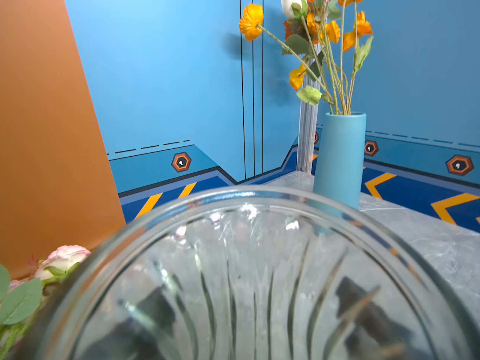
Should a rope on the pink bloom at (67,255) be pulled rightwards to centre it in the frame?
Yes

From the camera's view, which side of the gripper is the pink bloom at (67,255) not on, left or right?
Right

